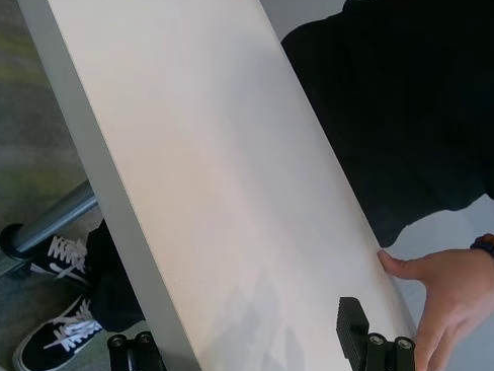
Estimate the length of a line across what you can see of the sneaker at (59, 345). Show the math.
True size ~ 10.4 cm
Edges: (43, 323), (70, 360)
Apparent size = sqrt((70 - 43)**2 + (360 - 323)**2) = 46 px
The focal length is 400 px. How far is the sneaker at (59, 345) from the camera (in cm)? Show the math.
Distance = focal length * true size / apparent size = 400 * 10.4 / 46 = 90.4 cm
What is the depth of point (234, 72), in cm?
30.3
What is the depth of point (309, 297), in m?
0.238
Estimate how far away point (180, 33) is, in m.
0.247
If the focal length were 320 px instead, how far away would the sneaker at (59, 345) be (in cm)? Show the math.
Distance = focal length * true size / apparent size = 320 * 10.4 / 46 = 72.3 cm
